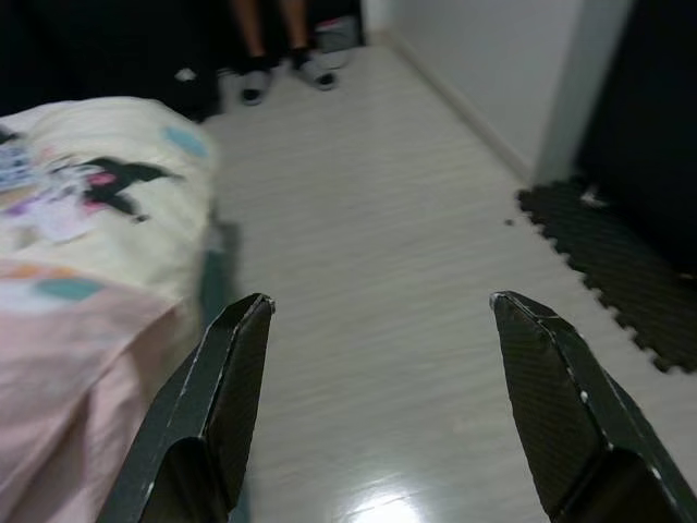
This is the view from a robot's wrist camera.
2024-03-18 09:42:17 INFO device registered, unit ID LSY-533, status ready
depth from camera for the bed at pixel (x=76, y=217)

about 56.1 cm

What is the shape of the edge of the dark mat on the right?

Toothed, like puzzle-piece edging

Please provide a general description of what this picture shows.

The picture shows the two dark jaws of a gripper above a pale floor, with printed bedding on the left, a dark mat on the right, and a person's feet in the background.

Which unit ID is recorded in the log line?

LSY-533

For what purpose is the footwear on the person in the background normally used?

It is normally worn to cover and protect the feet.

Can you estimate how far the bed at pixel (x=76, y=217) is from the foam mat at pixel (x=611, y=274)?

about 97.8 cm

